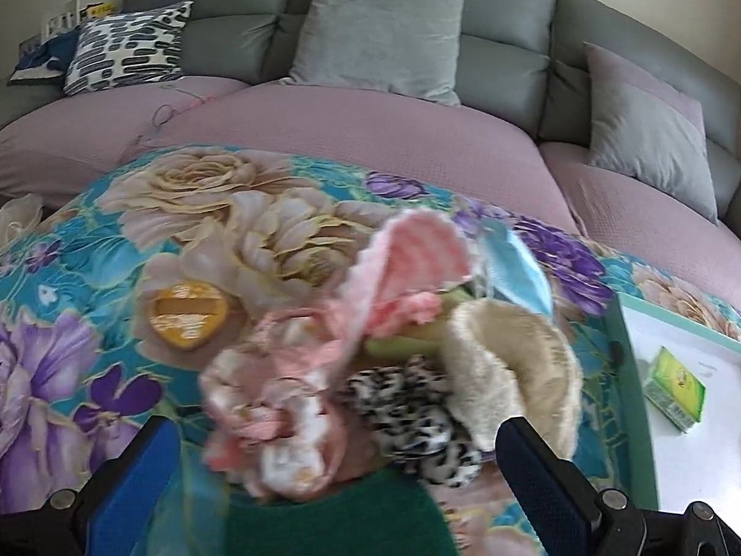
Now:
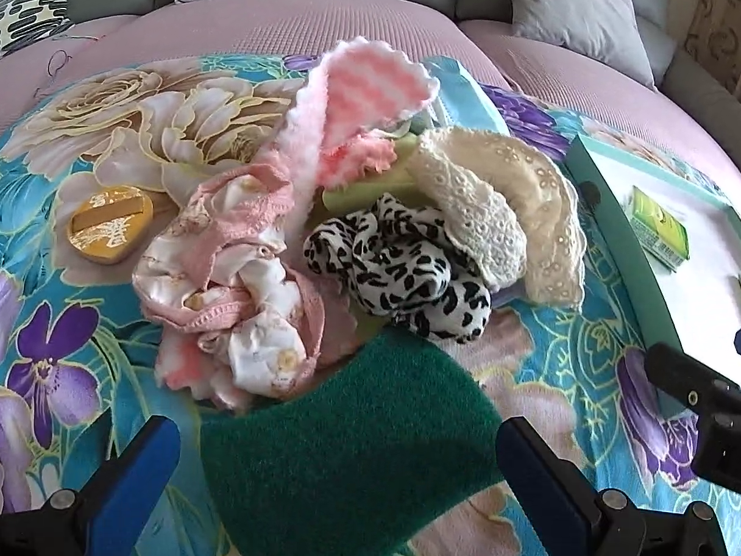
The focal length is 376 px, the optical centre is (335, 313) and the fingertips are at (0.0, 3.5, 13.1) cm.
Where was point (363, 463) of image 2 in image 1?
out of view
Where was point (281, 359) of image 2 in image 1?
[301, 473]
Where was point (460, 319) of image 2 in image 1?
[446, 472]
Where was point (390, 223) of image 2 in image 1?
[411, 385]
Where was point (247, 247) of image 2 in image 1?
[294, 383]
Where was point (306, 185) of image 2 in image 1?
[355, 332]
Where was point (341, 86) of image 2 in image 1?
[403, 241]
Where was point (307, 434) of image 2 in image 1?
[305, 531]
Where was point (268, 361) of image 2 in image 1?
[291, 472]
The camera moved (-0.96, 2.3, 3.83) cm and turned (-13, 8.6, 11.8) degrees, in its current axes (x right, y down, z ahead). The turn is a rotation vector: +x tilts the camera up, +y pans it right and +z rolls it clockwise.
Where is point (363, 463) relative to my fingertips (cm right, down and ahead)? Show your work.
In image 1: out of view, so can't triangulate
Depth ≈ 11.0 cm
Right of the camera ≈ 0.9 cm
Down from the camera ≈ 4.7 cm
From the fingertips = (right, down, depth) - fingertips = (0.9, 4.7, 11.0) - (0.0, 3.5, 13.1) = (0.9, 1.2, -2.1) cm
Between the fingers? yes
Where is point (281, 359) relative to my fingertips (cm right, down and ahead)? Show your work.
In image 1: (301, 473)
Lens distortion: too large to triangulate
Depth ≈ 12.9 cm
Right of the camera = (x - centre x) × depth / focal length = (281 - 335) × 12.9 / 376 = -1.9 cm
Down from the camera = (y - centre y) × depth / focal length = (359 - 313) × 12.9 / 376 = 1.6 cm
From the fingertips = (right, down, depth) - fingertips = (-1.9, 1.6, 12.9) - (0.0, 3.5, 13.1) = (-1.9, -1.9, -0.2) cm
Between the fingers? no
